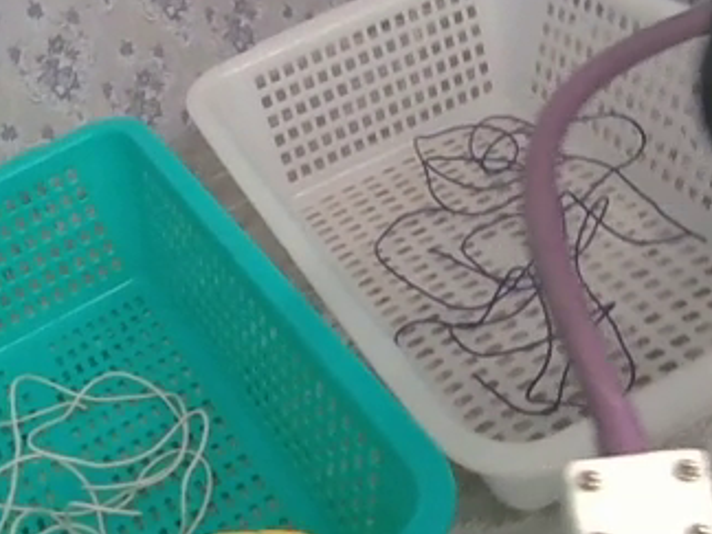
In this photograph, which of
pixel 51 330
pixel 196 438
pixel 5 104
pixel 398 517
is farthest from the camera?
pixel 5 104

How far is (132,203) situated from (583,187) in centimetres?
28.0

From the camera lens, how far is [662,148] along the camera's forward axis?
0.54m

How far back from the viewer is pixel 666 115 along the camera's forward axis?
53.2 centimetres

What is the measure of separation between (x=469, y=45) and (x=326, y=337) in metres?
0.32

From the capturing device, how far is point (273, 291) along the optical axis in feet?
1.28

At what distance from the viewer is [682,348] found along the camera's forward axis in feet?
1.51

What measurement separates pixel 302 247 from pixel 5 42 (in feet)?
0.96

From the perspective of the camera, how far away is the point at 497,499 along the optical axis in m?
0.41

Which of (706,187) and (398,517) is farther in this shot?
(706,187)

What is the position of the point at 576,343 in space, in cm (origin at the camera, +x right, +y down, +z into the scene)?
(3.5, 1.2, 14.5)

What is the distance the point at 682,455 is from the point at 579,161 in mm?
462

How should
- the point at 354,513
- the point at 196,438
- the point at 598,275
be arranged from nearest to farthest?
the point at 354,513 → the point at 196,438 → the point at 598,275

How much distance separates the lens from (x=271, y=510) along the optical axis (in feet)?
1.40

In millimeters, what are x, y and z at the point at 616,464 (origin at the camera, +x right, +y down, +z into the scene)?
(38, 29, 132)

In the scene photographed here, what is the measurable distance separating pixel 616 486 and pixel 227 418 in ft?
1.18

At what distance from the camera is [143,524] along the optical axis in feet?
1.41

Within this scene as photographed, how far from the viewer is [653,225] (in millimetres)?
525

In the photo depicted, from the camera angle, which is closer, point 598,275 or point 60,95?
point 598,275

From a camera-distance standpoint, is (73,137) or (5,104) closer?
(73,137)

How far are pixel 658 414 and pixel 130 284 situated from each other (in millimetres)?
346

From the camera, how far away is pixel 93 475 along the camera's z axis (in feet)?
1.49

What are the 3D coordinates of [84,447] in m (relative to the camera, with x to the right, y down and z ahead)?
(-0.153, 0.101, 0.471)
